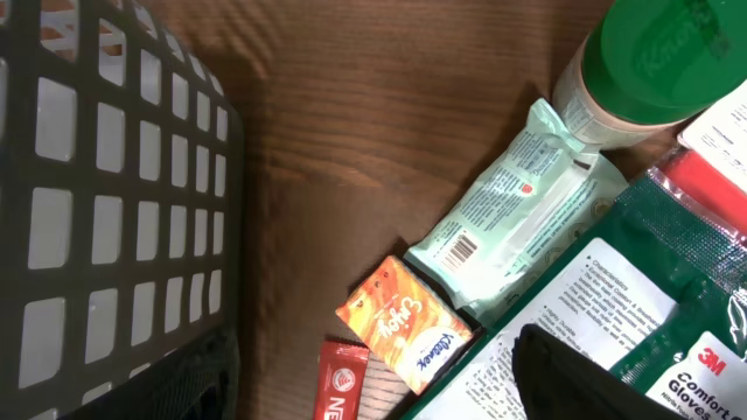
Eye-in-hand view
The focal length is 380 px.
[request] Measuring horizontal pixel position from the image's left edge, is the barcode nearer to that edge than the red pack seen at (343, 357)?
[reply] no
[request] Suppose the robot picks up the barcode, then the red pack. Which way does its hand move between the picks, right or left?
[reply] left
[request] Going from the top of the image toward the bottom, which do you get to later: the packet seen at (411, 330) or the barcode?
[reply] the packet
